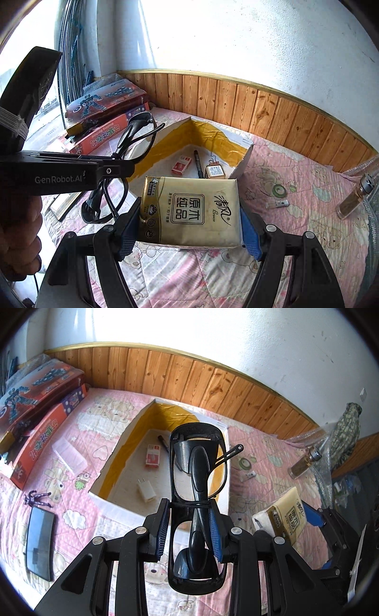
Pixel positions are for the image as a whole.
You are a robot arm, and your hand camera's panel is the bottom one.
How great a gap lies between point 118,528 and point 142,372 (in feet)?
1.88

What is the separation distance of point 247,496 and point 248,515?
63mm

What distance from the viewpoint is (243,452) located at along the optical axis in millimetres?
536

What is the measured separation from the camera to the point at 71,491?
10.47 inches

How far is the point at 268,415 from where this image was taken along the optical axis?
627 mm

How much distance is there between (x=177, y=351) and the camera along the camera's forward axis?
17.04 inches

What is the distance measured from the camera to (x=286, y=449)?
687 millimetres

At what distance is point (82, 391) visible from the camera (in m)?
0.43

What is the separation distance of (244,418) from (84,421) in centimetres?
69.3

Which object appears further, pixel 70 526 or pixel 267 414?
pixel 267 414

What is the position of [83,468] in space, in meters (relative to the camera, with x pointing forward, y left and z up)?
(0.310, 0.271, -0.009)

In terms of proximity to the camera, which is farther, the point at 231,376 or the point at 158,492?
the point at 231,376

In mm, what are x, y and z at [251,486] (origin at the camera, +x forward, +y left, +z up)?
(443, -208, -71)

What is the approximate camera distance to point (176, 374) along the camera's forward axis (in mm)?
509

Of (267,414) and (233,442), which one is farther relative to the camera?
(267,414)

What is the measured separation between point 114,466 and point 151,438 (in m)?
0.18

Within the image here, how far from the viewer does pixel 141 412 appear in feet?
1.07
